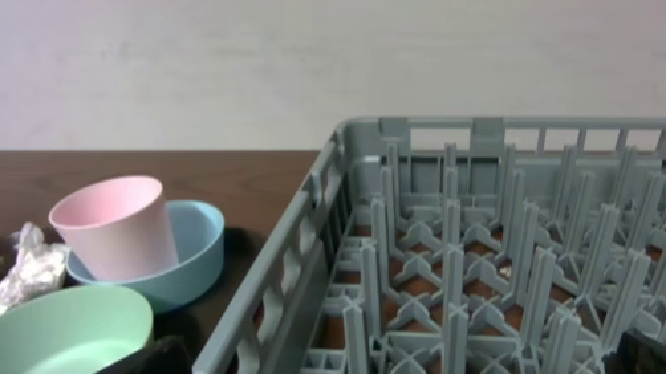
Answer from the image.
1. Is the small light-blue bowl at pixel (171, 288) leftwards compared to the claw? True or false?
true
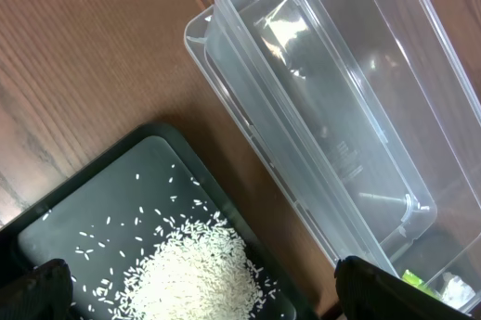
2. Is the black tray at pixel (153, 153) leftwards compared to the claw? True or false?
true
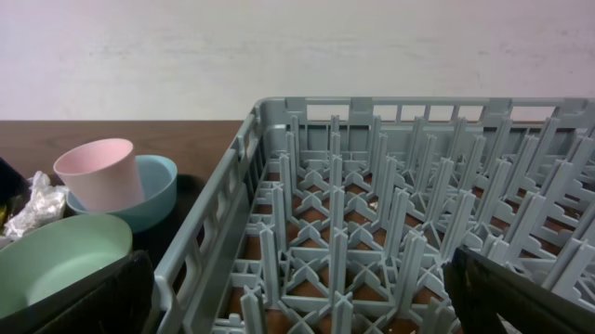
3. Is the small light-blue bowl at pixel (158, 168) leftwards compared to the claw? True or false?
true
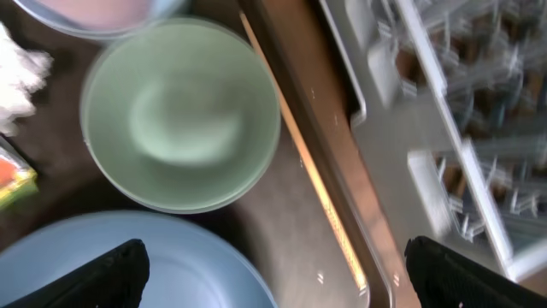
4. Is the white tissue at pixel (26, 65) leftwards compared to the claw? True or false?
true
